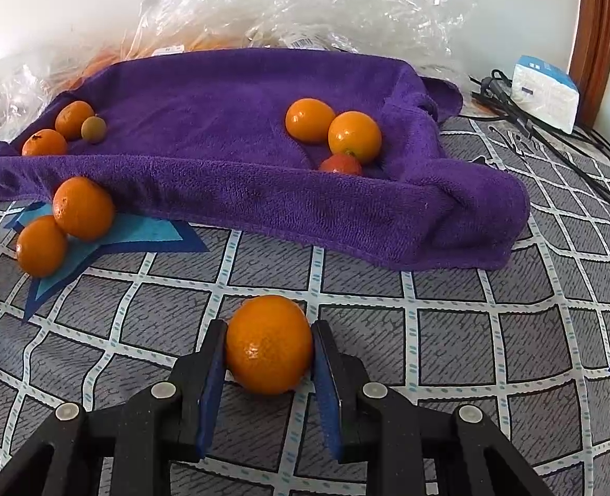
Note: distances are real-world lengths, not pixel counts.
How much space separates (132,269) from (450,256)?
0.515 ft

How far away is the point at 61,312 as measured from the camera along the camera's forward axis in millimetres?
125

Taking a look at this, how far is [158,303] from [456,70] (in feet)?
1.287

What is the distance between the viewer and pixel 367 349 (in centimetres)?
12.1

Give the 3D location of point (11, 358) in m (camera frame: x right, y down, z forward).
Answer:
(-0.145, 0.057, 0.103)

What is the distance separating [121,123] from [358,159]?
0.216 m

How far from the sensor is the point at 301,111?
19.5 cm

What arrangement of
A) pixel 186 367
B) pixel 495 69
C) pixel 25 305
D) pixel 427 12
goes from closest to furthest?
1. pixel 186 367
2. pixel 25 305
3. pixel 427 12
4. pixel 495 69

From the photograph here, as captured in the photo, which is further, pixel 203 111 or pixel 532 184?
pixel 203 111

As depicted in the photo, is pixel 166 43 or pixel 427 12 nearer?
pixel 427 12

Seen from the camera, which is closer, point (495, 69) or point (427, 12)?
point (427, 12)

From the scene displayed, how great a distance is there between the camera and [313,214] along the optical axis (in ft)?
0.474

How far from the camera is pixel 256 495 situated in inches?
3.28

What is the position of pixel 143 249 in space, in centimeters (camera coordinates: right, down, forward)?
(-8.4, 0.1, 15.4)

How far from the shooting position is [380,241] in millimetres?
143

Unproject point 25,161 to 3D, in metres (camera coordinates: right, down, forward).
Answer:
(-0.196, -0.063, 0.158)

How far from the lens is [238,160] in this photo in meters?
0.197

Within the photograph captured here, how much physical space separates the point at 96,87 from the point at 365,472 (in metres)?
0.388

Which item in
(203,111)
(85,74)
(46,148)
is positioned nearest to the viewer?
(46,148)

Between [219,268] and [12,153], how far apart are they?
0.223m

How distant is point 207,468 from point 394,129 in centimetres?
20.9

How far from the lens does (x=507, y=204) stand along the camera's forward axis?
127 mm

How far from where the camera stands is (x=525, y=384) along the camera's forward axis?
0.345ft
